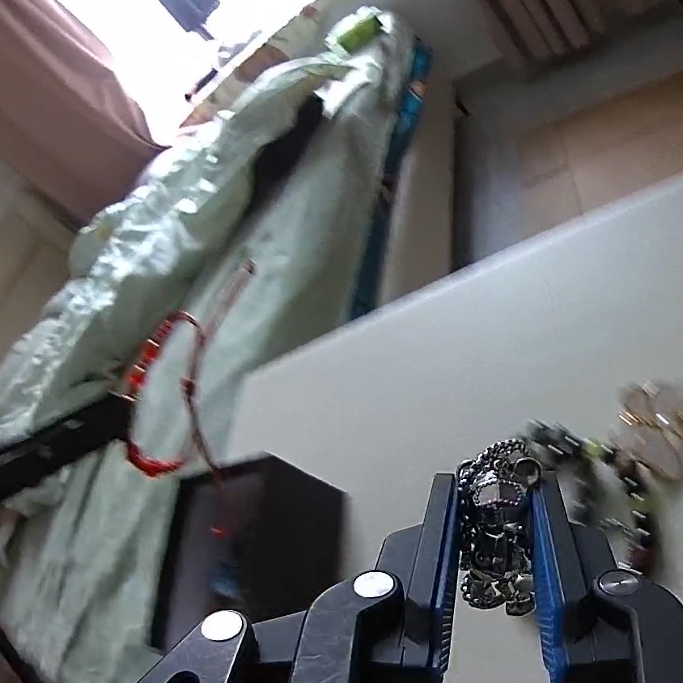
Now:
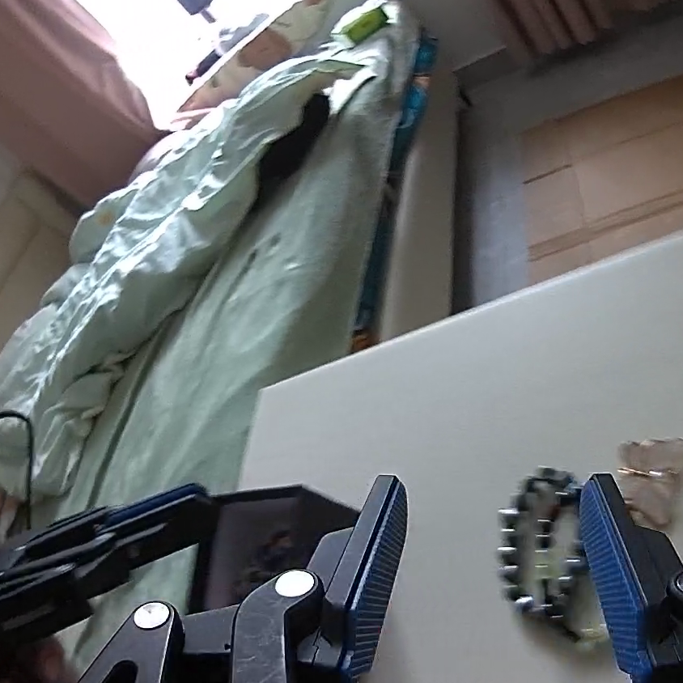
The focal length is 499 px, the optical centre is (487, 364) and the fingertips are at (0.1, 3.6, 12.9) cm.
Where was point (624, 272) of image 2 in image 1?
[620, 222]
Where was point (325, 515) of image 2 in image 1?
[295, 488]
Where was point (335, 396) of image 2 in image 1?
[320, 373]
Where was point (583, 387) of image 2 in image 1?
[577, 336]
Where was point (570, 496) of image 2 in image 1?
[566, 454]
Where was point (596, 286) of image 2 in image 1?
[590, 237]
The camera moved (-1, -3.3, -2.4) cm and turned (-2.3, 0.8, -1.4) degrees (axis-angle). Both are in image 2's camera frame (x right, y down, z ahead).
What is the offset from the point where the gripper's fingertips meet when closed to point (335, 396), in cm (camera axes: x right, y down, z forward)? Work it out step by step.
Match in image 1: (320, 373)
Lens distortion: small
Corrected for the turn = (320, 373) rotated by (2.3, -0.8, 1.4) degrees = (312, 349)
Disparity in y = 349 - 396 = -47 px
Pixels from centre = 349 - 364 = -15 px
Depth = (focal length * move down - pixels from centre * move ahead) / disparity = (499 * (-3.3) - (-15) * (-2.4)) / (-47) = (-1646.7 - 36) / (-47) = -1682.7 / (-47) = 35.8 cm
Right of the camera ~ -11.3 cm
Down from the camera ~ 2.4 cm
Offset = (right, down, depth) - fingertips = (-11.3, 2.4, 35.8) - (0.1, 3.6, 12.9) = (-11.4, -1.2, 22.9) cm
Between the fingers? no
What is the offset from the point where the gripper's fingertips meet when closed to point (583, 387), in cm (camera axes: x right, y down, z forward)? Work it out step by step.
Match in image 1: (577, 336)
Lens distortion: small
Corrected for the turn = (577, 336) rotated by (2.3, -0.8, 1.4) degrees = (571, 318)
Disparity in y = 318 - 387 = -69 px
Pixels from centre = 318 - 364 = -46 px
Depth = (focal length * move down - pixels from centre * move ahead) / disparity = (499 * (-3.3) - (-46) * (-2.4)) / (-69) = (-1646.7 - 110.4) / (-69) = -1757.1 / (-69) = 25.5 cm
Right of the camera = (x - centre x) * depth / focal length = (583 - 487) * 25.5 / 499 = 4.9 cm
Down from the camera = (y - centre y) * depth / focal length = (387 - 364) * 25.5 / 499 = 1.2 cm
Offset = (right, down, depth) - fingertips = (4.9, 1.2, 25.5) - (0.1, 3.6, 12.9) = (4.8, -2.4, 12.6) cm
Between the fingers? no
